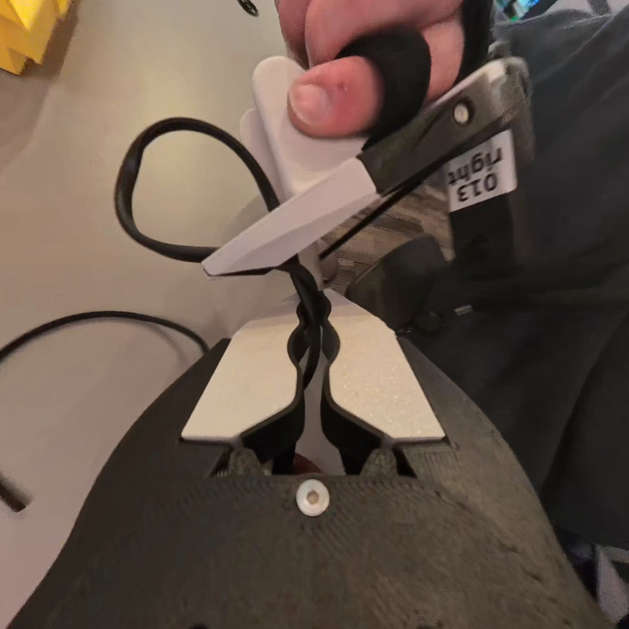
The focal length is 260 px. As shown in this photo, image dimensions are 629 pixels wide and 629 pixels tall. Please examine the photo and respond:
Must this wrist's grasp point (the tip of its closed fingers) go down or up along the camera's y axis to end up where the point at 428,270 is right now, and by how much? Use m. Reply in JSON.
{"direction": "up", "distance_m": 0.050}

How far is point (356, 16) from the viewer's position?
8.8 centimetres

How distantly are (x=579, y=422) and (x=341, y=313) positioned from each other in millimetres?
250

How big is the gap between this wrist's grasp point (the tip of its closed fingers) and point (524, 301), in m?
0.218

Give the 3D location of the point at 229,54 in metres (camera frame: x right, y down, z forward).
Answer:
(-0.119, -0.363, 0.369)

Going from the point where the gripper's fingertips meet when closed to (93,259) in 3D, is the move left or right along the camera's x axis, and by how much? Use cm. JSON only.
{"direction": "left", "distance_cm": 18.3}

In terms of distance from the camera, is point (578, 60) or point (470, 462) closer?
point (470, 462)

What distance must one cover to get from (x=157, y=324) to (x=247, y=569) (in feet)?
0.758

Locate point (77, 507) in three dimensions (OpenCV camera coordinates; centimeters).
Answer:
(-15.9, 13.0, 17.7)

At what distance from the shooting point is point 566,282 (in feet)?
0.726

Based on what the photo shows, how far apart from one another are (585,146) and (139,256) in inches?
15.49

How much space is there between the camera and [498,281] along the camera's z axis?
0.256m

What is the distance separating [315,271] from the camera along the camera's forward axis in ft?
1.140

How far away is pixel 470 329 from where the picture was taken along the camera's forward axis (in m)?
0.274

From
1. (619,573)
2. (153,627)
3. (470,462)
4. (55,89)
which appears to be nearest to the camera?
(153,627)

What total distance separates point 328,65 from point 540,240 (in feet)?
0.814

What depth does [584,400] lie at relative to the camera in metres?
0.216

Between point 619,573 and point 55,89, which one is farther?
point 619,573

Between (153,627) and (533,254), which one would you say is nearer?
(153,627)

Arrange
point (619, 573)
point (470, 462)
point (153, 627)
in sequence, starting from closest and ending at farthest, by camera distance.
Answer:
1. point (153, 627)
2. point (470, 462)
3. point (619, 573)

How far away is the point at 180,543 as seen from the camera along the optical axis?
0.043m

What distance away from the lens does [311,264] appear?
1.124ft

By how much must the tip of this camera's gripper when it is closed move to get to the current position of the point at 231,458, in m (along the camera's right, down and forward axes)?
(-0.019, 0.042, -0.084)

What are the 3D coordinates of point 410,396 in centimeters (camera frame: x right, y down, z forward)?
(2.7, 2.3, 7.2)

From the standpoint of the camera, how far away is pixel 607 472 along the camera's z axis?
0.204m

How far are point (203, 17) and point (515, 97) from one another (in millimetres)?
478

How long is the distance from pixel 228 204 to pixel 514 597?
33.8 centimetres
